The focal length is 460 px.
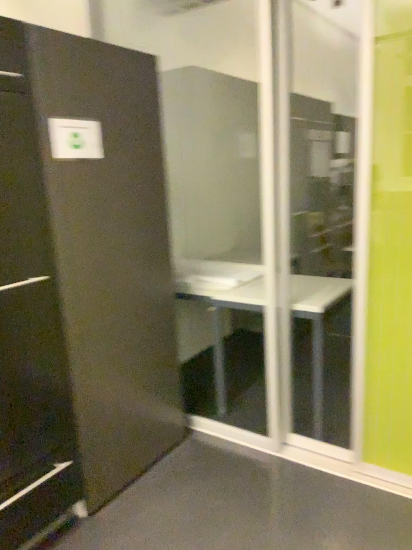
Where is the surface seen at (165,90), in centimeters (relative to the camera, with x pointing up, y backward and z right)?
(121, -312, -27)

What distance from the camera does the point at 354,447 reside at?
2105 millimetres

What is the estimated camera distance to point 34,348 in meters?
1.64

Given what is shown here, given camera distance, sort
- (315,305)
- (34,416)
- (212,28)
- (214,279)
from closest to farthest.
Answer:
1. (34,416)
2. (315,305)
3. (214,279)
4. (212,28)

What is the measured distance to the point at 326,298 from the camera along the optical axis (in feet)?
7.50

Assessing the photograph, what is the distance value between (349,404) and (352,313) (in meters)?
0.41

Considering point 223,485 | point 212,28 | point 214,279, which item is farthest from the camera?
point 212,28

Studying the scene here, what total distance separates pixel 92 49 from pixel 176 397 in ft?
5.57

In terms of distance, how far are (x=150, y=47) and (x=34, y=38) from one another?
135 centimetres

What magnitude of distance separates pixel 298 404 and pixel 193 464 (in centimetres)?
71

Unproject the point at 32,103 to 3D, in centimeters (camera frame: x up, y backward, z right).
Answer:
(56, -154, -58)

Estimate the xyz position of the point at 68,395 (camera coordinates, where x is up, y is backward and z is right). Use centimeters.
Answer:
(-49, -179, -53)

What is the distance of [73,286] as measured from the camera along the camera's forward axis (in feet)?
5.69

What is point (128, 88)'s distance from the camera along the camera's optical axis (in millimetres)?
2002

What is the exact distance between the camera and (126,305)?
6.61 ft

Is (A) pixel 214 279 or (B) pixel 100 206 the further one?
(A) pixel 214 279

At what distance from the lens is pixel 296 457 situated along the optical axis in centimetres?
221

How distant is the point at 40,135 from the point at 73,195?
24 cm

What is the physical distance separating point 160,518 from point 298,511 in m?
0.56

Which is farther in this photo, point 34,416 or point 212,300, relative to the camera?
point 212,300

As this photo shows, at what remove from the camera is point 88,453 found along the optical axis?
182 centimetres

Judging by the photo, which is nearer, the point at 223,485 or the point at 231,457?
the point at 223,485

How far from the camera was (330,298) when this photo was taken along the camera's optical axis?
2.31m
